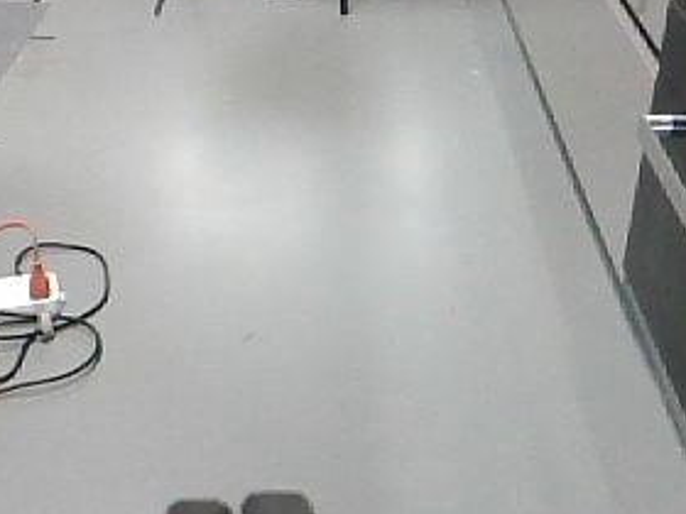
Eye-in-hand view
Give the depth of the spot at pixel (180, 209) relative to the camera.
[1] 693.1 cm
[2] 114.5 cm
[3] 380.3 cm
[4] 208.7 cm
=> [4] 208.7 cm
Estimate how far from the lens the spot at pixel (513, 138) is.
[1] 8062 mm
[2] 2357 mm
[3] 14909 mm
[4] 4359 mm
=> [2] 2357 mm
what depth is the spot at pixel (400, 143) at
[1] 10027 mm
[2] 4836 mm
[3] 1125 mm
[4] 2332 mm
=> [4] 2332 mm
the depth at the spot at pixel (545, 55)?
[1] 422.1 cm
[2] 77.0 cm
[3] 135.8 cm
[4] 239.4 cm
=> [4] 239.4 cm
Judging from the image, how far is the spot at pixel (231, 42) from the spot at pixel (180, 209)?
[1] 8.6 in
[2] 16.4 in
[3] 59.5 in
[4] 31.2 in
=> [4] 31.2 in
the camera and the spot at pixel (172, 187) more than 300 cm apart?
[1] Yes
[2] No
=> [2] No
